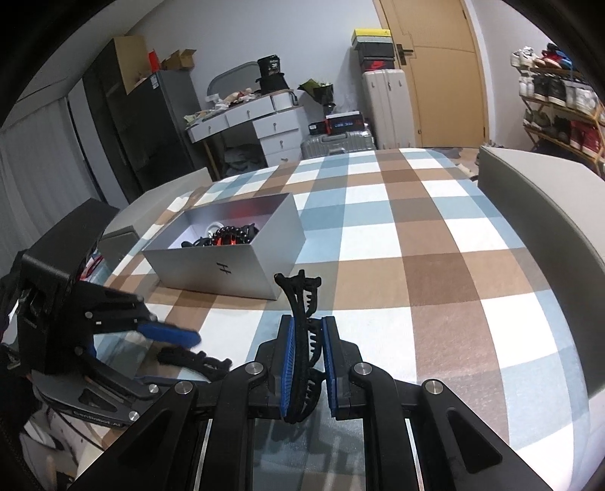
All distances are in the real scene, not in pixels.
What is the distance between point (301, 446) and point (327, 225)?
0.809 feet

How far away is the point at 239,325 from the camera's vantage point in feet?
0.663

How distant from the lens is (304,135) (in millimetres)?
1611

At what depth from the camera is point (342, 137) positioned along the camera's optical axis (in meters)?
1.305

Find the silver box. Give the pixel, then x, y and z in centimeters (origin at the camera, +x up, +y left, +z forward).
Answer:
(227, 264), at (-0.2, 7.3, 20.1)

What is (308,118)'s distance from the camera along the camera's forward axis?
178.6cm

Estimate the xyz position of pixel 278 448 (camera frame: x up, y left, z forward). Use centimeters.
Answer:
(-11.8, 2.0, 11.2)

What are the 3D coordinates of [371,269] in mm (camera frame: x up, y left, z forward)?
(-7, -59, 216)

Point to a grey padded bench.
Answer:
(548, 212)

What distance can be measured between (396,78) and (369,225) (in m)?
1.529

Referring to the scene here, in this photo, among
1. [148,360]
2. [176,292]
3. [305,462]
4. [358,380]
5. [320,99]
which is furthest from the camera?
[320,99]

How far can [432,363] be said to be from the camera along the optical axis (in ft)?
0.432

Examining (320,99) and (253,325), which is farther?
(320,99)

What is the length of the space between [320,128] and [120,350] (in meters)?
1.621

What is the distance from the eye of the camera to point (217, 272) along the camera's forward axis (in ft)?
0.701

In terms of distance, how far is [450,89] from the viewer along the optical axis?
136.9 centimetres

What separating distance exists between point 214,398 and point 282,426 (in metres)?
0.085

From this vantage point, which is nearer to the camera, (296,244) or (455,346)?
(455,346)

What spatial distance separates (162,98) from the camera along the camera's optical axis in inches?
52.89
